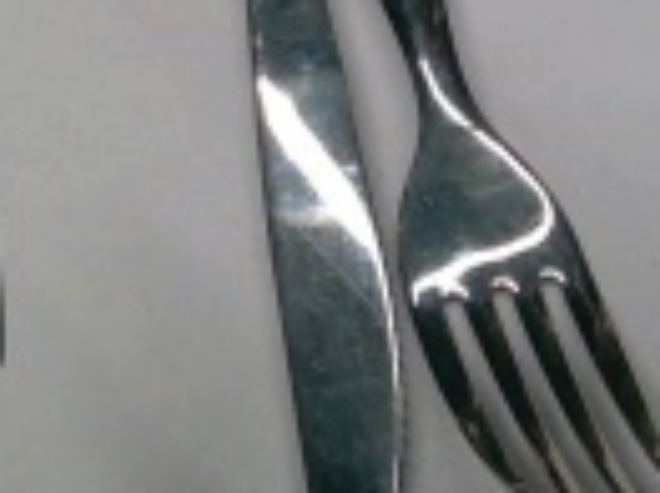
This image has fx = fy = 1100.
**Tell me which of pixel x=607, y=379 and pixel x=2, y=12 sits nearer to the lens.**
pixel x=607, y=379

**Which one's further back, pixel x=274, y=314 or pixel x=78, y=57?**
pixel x=78, y=57

**Depth reading at pixel x=83, y=198? Roughly is fine.**
160 mm

**If I'm looking through this camera, how far away is pixel x=254, y=183? Roughly is fine.**
159 mm

**Need depth of pixel x=73, y=153 from the camera. Roughly is fine.**
166 mm

**What's the distance between pixel x=73, y=153 and pixel x=2, y=12? Roughly is fine.**
38 mm

